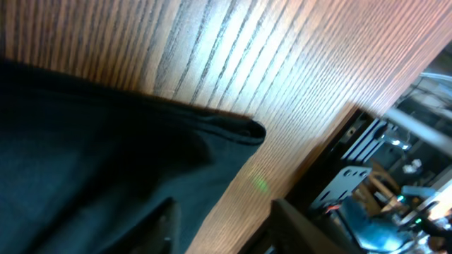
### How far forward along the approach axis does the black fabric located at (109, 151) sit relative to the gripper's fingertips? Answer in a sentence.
Projected onto the approach axis, the distance from the fingertips to the black fabric located at (109, 151) comes to 3.6 cm.

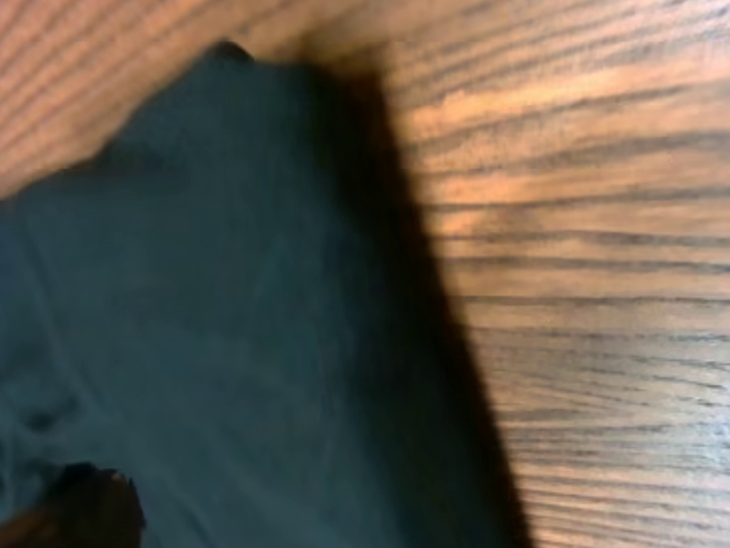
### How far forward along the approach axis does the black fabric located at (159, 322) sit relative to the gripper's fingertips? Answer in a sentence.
Projected onto the approach axis, the distance from the fingertips to the black fabric located at (159, 322) comes to 9.5 cm.

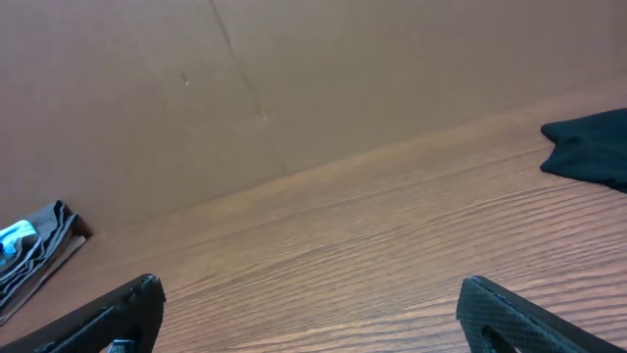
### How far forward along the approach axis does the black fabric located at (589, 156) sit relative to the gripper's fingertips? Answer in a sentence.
Projected onto the approach axis, the distance from the fingertips to the black fabric located at (589, 156) comes to 27.7 cm.

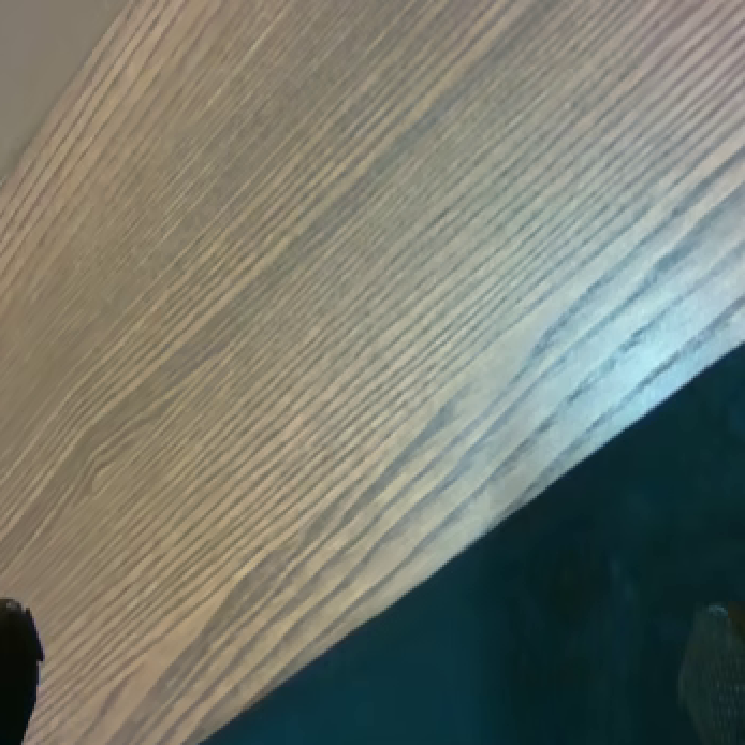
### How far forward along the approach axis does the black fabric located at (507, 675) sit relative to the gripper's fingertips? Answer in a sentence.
Projected onto the approach axis, the distance from the fingertips to the black fabric located at (507, 675) comes to 9.0 cm.

